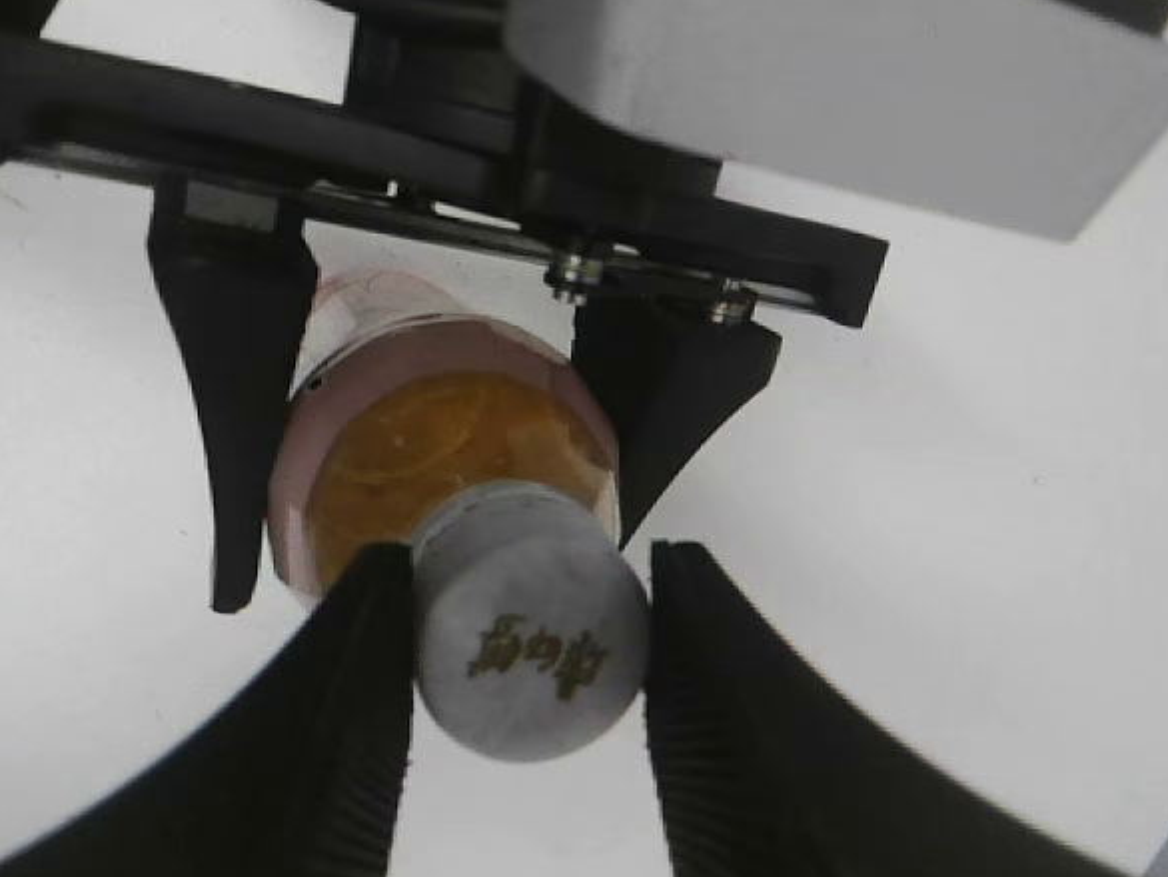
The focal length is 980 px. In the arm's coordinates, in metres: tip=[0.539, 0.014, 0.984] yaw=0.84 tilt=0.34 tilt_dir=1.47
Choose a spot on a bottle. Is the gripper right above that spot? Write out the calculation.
Bottle: pixel (424, 452)
Going straight down, the gripper lands at: (534, 622)
Offset right in the image ≈ -0.007 m
Offset up in the image ≈ 0.014 m
Image right, in the arm's axes = (cos(yaw), sin(yaw)) = (cos(0.84), sin(0.84)) = (0.667, 0.745)
Image up, in the arm's axes = (-sin(yaw), cos(yaw)) = (-0.745, 0.667)
Move = offset right × image right + offset up × image up = -0.007 × (0.667, 0.745) + 0.014 × (-0.745, 0.667) = (-0.015, 0.004) m
Target = tip + move = (0.539, 0.014) + (-0.015, 0.004) = (0.524, 0.018) m
Distance to move = √((-0.015)² + 0.004²) = 0.016 m
Lined up (within 0.02 m)? 0.016 < 0.02, so yes
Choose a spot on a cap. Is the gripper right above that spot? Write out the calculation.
Cap: pixel (534, 652)
Going straight down, the gripper lands at: (534, 622)
Offset right in the image ≈ -0.003 m
Offset up in the image ≈ 0.000 m
Image right, in the arm's axes = (cos(yaw), sin(yaw)) = (cos(0.84), sin(0.84)) = (0.667, 0.745)
Image up, in the arm's axes = (-sin(yaw), cos(yaw)) = (-0.745, 0.667)
Move = offset right × image right + offset up × image up = -0.003 × (0.667, 0.745) + 0.000 × (-0.745, 0.667) = (-0.002, -0.002) m
Target = tip + move = (0.539, 0.014) + (-0.002, -0.002) = (0.537, 0.012) m
Distance to move = √((-0.002)² + (-0.002)²) = 0.003 m
Lined up (within 0.02 m)? 0.003 < 0.02, so yes
